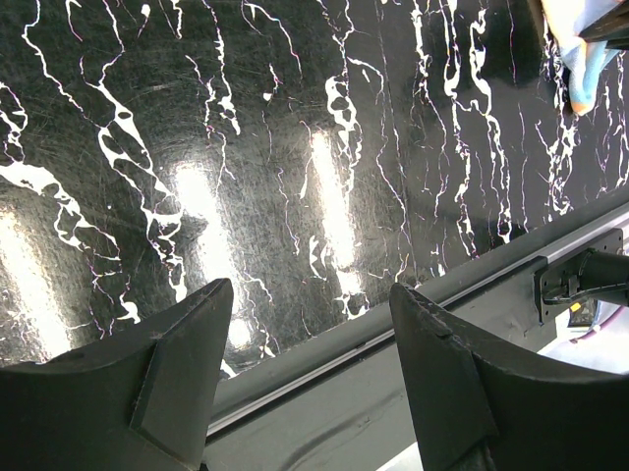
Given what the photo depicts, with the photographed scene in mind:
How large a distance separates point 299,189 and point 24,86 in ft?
0.59

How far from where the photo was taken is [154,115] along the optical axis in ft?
0.80

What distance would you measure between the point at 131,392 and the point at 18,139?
0.701ft

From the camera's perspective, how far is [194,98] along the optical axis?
25.3 cm

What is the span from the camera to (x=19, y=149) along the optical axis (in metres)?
0.21

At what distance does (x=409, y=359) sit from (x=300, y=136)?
21.4cm

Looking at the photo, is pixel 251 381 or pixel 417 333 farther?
pixel 251 381

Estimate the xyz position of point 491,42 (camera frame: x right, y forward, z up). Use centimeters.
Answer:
(17.6, 38.0, 19.7)

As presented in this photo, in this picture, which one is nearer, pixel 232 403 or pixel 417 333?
pixel 417 333

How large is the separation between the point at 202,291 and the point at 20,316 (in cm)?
17.5

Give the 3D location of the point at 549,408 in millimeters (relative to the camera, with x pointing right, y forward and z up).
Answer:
(31, 50, -22)

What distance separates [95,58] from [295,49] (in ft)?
0.44

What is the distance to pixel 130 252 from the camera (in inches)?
9.73

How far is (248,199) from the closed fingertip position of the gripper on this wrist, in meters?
0.15

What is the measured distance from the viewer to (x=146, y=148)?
244 millimetres

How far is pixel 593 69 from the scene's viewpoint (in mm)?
428

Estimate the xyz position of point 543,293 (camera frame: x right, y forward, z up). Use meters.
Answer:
(0.278, 0.465, -0.067)

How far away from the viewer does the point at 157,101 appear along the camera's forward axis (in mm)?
243

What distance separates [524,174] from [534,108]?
0.07 meters

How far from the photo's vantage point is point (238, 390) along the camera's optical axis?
11.80 inches

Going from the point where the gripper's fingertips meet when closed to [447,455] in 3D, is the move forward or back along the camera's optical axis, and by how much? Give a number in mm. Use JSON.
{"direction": "back", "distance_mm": 63}

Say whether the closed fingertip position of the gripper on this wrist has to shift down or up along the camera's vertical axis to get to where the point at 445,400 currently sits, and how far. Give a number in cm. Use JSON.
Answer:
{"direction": "down", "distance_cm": 1.8}

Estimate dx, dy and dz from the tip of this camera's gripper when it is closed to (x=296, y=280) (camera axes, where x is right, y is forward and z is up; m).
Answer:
(-0.014, 0.160, -0.014)

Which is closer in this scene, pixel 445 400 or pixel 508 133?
pixel 445 400

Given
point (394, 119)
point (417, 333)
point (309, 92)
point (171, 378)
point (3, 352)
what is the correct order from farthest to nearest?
point (394, 119) > point (309, 92) > point (3, 352) > point (417, 333) > point (171, 378)

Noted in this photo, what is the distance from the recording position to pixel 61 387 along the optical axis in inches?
1.91

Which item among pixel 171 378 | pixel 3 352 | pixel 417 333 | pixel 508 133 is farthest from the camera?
pixel 508 133
